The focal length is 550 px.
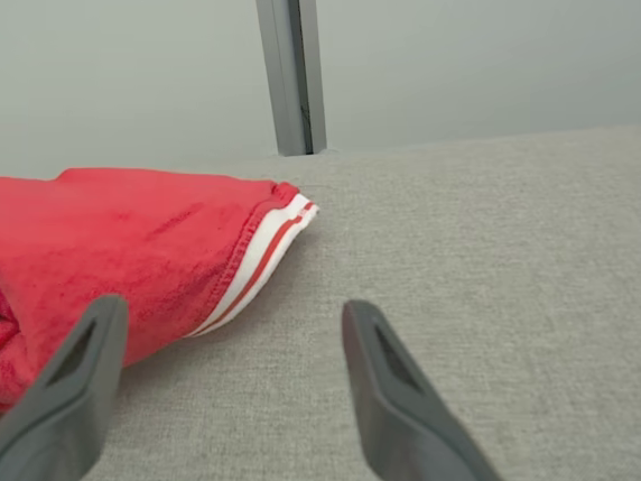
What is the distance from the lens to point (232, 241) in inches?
9.02

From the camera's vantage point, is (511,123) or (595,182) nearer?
(595,182)

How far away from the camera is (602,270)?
25.5 cm

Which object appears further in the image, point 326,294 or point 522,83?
point 522,83

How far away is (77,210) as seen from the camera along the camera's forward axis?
22.7 centimetres

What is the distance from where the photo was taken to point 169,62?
676 mm

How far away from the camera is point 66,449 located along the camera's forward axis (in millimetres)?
72

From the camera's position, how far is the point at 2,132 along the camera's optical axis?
72.9cm

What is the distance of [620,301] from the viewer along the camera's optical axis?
237mm

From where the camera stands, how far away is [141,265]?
201mm

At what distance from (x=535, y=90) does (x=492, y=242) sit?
1.501 ft

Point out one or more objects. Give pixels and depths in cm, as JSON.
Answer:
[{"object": "garment", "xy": [30, 278], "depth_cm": 18.3}]

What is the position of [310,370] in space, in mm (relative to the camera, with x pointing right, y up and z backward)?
(-4, -51, -213)

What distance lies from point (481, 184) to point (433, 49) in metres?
0.370

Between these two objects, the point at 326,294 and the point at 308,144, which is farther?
the point at 308,144

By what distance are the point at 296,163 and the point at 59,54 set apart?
0.450 metres

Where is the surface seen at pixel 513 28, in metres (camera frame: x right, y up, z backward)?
(0.206, 0.228, -0.642)

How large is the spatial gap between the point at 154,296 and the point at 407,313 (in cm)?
10.6
